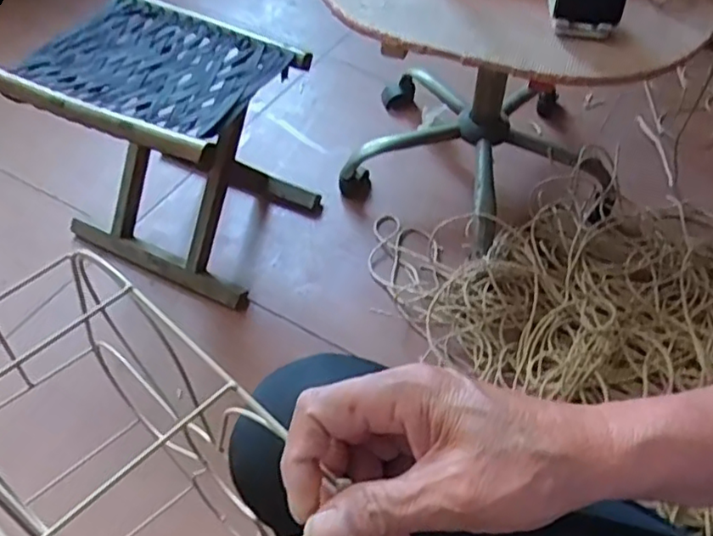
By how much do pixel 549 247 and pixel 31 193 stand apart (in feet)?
2.754

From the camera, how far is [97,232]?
40.16 inches

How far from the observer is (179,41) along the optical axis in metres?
0.865

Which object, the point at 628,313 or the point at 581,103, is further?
the point at 581,103

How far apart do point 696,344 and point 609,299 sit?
135 mm

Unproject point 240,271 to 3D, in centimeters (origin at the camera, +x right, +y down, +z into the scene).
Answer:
(-18.4, 0.6, 102.6)

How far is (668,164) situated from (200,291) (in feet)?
2.854

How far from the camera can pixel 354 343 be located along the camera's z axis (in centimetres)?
92.3

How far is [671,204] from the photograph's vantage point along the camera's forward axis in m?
1.042

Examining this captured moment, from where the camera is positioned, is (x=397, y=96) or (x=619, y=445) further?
(x=397, y=96)

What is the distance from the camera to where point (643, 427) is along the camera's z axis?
0.276 meters

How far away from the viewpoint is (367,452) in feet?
1.049

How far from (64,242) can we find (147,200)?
14.2cm

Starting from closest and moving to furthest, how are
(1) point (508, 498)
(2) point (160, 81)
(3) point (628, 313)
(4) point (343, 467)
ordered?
(1) point (508, 498), (4) point (343, 467), (2) point (160, 81), (3) point (628, 313)

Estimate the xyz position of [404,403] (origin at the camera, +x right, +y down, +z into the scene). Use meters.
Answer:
(0.021, 0.060, 0.277)

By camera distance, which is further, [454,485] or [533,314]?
[533,314]

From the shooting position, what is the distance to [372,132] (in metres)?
1.267

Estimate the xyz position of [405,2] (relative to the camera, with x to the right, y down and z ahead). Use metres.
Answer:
(0.056, -0.299, 0.713)

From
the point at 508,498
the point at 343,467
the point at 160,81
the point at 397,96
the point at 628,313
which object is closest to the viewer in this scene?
the point at 508,498

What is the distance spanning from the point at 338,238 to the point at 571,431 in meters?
0.793

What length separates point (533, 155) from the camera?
1.049 m

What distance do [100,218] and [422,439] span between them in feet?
3.071

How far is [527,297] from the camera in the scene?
3.056ft
